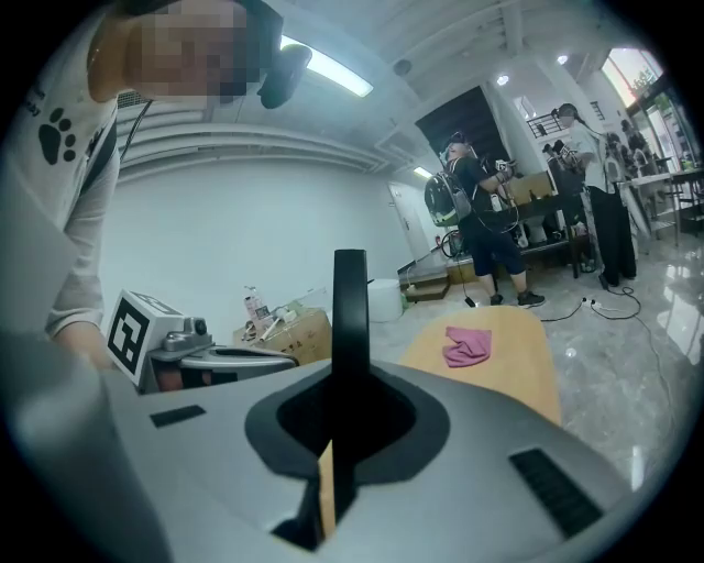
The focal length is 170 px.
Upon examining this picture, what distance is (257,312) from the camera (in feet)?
3.18

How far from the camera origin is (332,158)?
226.3cm

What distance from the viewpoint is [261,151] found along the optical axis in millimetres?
1592

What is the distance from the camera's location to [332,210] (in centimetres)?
228.1

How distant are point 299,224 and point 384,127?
2192mm

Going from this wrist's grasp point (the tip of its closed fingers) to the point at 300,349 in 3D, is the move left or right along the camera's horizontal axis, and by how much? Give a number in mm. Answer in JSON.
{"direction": "left", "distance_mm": 284}

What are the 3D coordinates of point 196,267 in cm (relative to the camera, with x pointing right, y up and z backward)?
(-138.7, 10.2, -116.5)

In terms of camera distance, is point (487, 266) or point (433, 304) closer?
point (487, 266)

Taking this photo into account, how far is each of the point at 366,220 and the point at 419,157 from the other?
2214 millimetres

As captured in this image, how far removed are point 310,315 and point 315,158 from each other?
7.283ft

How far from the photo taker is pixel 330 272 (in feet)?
6.79

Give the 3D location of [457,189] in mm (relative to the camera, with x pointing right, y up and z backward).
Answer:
(788, 669, -1032)

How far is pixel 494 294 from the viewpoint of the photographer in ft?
3.96

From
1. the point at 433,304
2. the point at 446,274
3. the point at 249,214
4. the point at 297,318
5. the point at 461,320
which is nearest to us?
the point at 461,320

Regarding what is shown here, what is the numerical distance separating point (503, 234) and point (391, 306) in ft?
4.38

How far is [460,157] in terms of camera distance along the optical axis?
3.328 ft

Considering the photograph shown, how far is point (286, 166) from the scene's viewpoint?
1.89 meters

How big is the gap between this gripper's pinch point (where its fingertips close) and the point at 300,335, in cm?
89.9

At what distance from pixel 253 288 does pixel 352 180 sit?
101.34 inches

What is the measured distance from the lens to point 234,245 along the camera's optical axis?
4.619 feet

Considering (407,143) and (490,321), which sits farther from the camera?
(407,143)

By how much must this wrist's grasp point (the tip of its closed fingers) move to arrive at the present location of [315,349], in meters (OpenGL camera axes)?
(-0.211, -0.367, -0.833)

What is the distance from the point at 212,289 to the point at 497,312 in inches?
77.80

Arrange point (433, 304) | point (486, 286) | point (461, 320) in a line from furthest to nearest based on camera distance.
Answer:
point (433, 304)
point (486, 286)
point (461, 320)

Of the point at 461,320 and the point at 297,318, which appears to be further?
the point at 297,318

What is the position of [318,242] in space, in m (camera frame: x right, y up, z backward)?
(-0.415, 0.460, -2.031)

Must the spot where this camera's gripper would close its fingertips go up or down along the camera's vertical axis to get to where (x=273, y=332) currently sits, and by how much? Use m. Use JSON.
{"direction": "down", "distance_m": 0.249}
